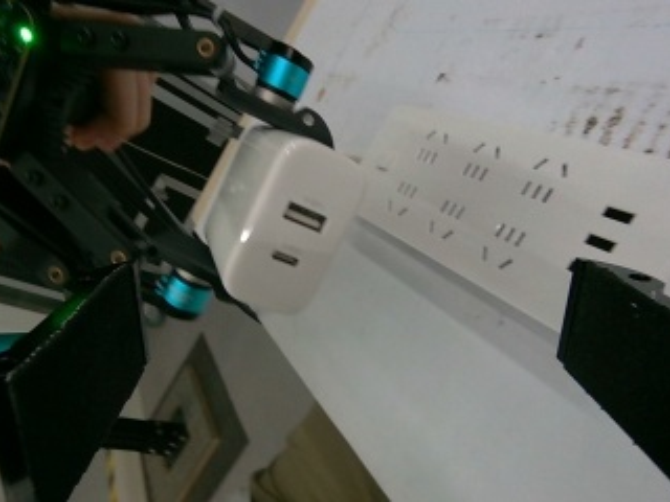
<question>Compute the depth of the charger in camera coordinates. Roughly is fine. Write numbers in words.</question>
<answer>twelve centimetres</answer>
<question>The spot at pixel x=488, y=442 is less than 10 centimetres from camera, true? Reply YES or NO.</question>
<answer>NO</answer>
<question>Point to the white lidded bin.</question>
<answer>not in view</answer>
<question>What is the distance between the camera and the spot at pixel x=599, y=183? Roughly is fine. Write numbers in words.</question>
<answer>twenty-one centimetres</answer>
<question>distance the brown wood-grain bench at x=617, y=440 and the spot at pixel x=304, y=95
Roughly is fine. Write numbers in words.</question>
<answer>not found</answer>
